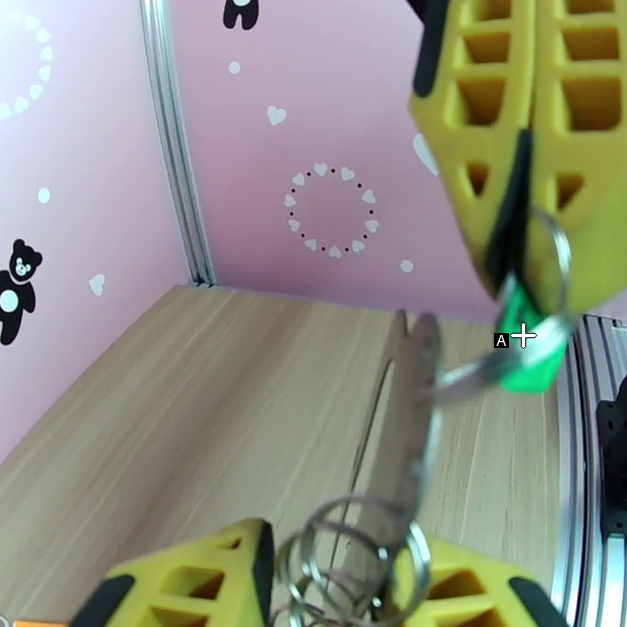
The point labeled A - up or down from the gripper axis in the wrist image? up
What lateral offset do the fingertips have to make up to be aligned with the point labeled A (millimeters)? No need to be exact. right 26 millimeters
